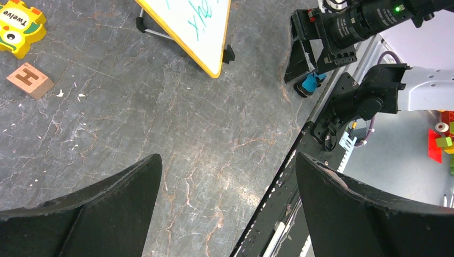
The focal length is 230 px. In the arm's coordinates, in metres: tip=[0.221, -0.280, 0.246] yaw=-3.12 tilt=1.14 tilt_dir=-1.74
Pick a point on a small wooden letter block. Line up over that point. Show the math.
Small wooden letter block: pixel (27, 77)
Spot straight below the gripper: (174, 172)
Offset right in the image: about -0.189 m
Offset up in the image: about 0.112 m
Image right, in the arm's axes = (cos(yaw), sin(yaw)) = (cos(-3.12), sin(-3.12)) = (-1.000, -0.022)
Image up, in the arm's axes = (-sin(yaw), cos(yaw)) = (0.022, -1.000)
Move = offset right * image right + offset up * image up = -0.189 * (-1.000, -0.022) + 0.112 * (0.022, -1.000) = (0.191, -0.108) m
Target = tip + move = (0.221, -0.280) + (0.191, -0.108) = (0.412, -0.388) m
Distance to move = sqrt(0.191^2 + (-0.108)^2) = 0.219 m
Lined up to begin with (within 0.02 m)? 0.219 >= 0.02, so no
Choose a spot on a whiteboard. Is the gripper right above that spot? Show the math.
Whiteboard: pixel (193, 20)
Spot straight below the gripper: (174, 172)
Offset right in the image: about 0.002 m
Offset up in the image: about 0.205 m
Image right, in the arm's axes = (cos(yaw), sin(yaw)) = (cos(-3.12), sin(-3.12)) = (-1.000, -0.022)
Image up, in the arm's axes = (-sin(yaw), cos(yaw)) = (0.022, -1.000)
Move = offset right * image right + offset up * image up = 0.002 * (-1.000, -0.022) + 0.205 * (0.022, -1.000) = (0.003, -0.205) m
Target = tip + move = (0.221, -0.280) + (0.003, -0.205) = (0.224, -0.485) m
Distance to move = sqrt(0.003^2 + (-0.205)^2) = 0.205 m
Lined up (within 0.02 m)? 0.205 >= 0.02, so no
